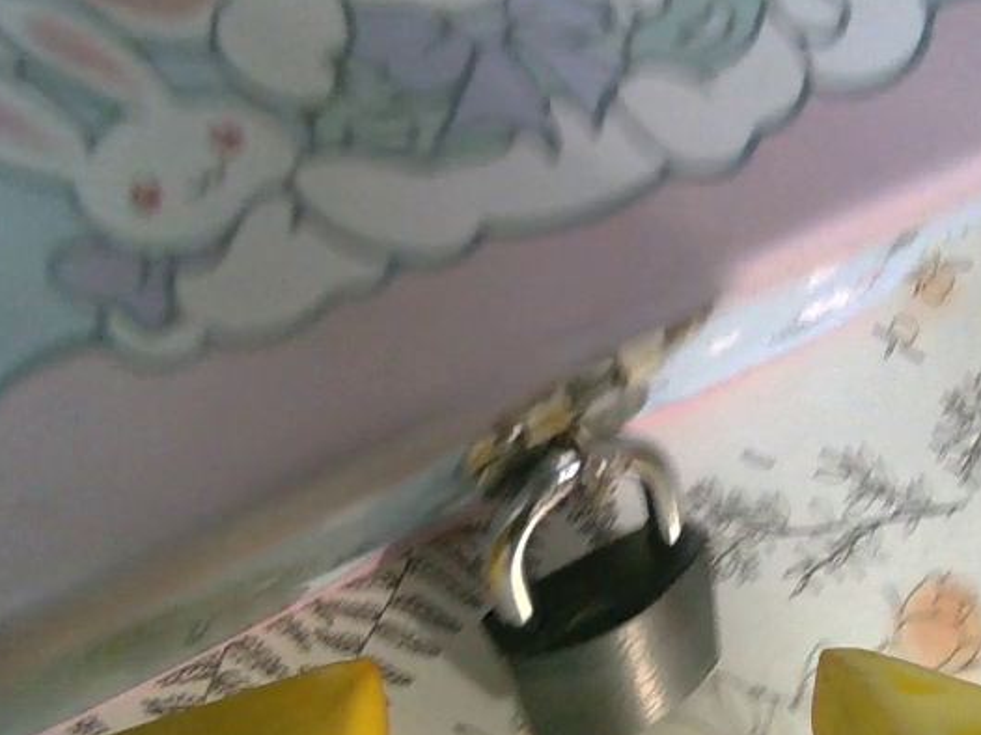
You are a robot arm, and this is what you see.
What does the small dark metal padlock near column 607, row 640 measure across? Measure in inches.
approximately 1.2 inches
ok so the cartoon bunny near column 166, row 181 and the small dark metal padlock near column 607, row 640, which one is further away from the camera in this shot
the small dark metal padlock
